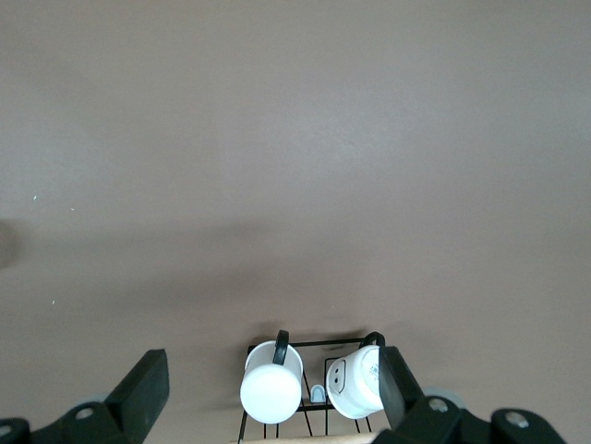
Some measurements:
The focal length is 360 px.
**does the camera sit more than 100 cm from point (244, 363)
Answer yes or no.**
No

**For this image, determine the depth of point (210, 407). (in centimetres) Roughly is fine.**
65 cm

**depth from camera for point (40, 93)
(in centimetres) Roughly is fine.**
56 cm

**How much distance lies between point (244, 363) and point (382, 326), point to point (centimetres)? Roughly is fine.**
26 cm

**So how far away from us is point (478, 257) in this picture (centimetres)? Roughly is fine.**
62 cm

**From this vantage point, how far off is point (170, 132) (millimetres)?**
576 mm

